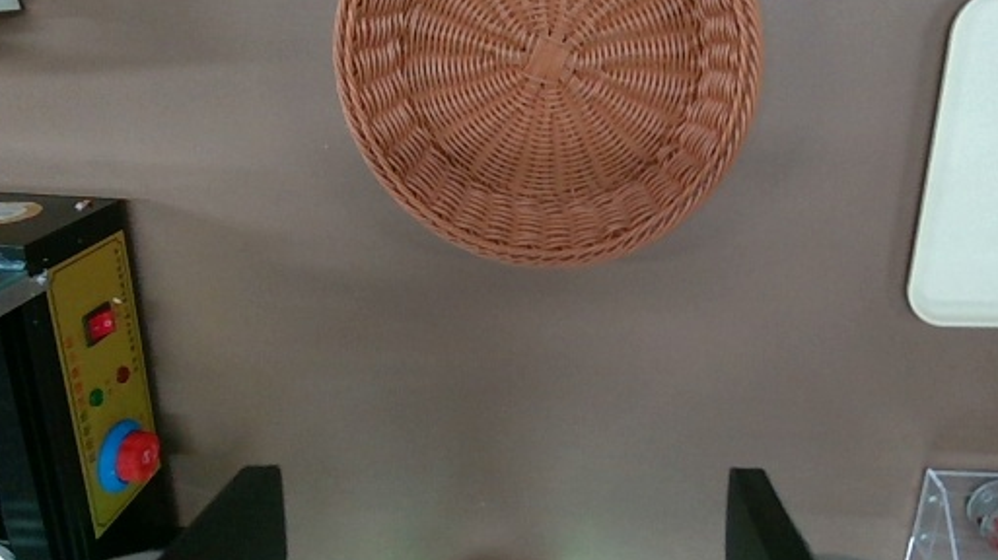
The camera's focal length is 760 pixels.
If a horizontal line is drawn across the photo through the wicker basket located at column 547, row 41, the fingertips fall below it.
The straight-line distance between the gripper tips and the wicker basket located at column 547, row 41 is 43.2 cm.
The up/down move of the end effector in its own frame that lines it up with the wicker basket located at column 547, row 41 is 12.8 cm up.
